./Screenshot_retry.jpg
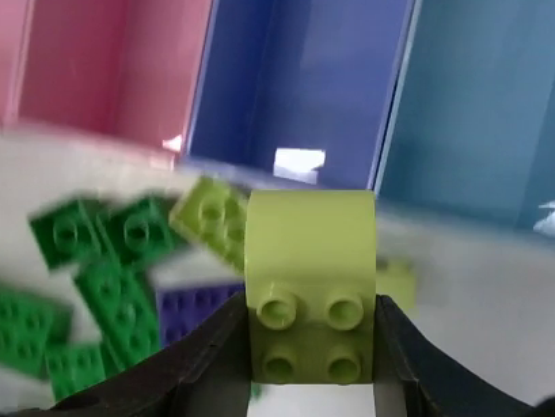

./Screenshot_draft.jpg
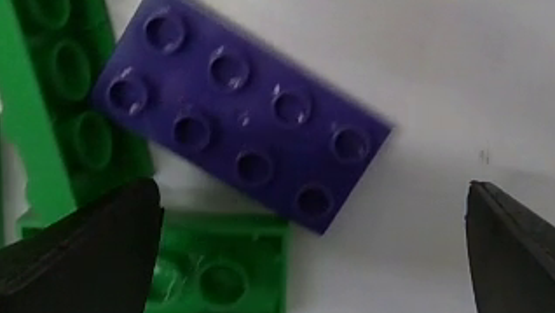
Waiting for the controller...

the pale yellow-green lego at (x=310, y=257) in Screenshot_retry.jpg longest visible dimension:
50 millimeters
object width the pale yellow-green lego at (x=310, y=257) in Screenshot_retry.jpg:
32 millimeters
